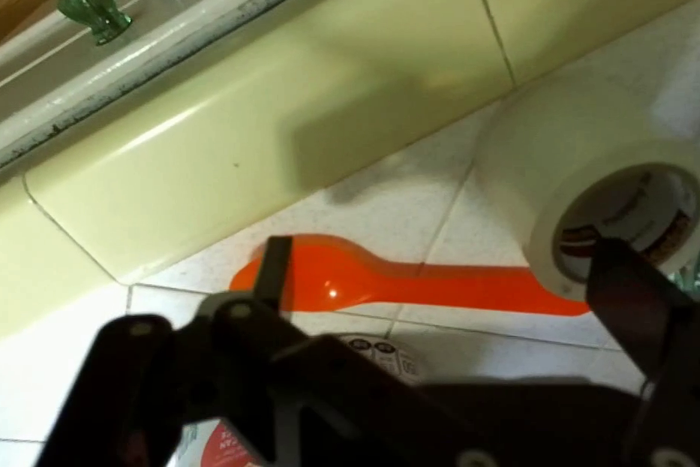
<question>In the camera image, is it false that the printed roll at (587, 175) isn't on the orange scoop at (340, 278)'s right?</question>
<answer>Yes.</answer>
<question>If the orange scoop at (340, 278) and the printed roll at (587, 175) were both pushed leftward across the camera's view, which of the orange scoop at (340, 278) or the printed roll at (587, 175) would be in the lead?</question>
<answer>The orange scoop.</answer>
